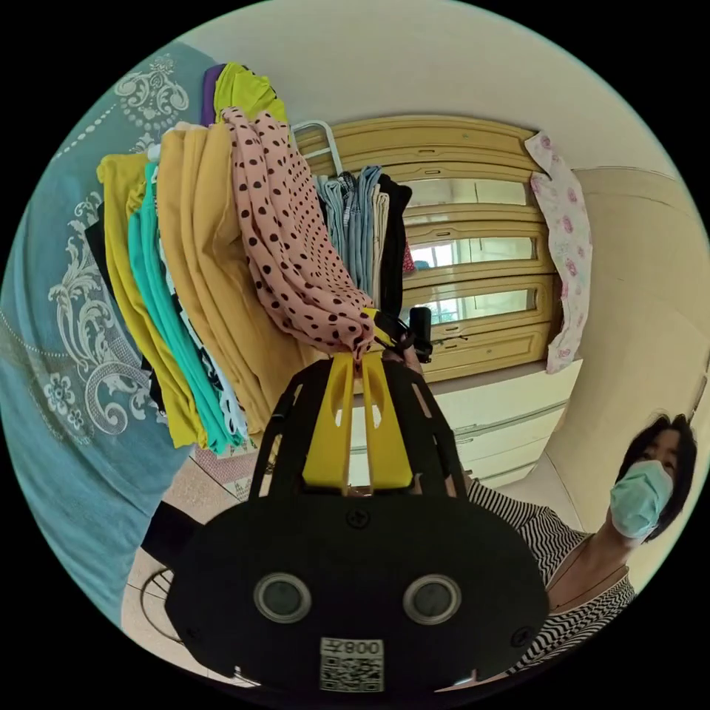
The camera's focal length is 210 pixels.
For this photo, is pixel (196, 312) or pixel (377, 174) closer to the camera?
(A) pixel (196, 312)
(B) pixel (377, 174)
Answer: A
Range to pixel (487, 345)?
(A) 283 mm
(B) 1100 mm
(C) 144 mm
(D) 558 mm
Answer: B
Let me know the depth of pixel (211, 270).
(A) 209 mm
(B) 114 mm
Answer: B
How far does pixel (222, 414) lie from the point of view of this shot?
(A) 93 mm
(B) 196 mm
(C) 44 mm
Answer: B
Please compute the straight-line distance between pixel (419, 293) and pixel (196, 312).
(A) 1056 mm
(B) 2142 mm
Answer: A
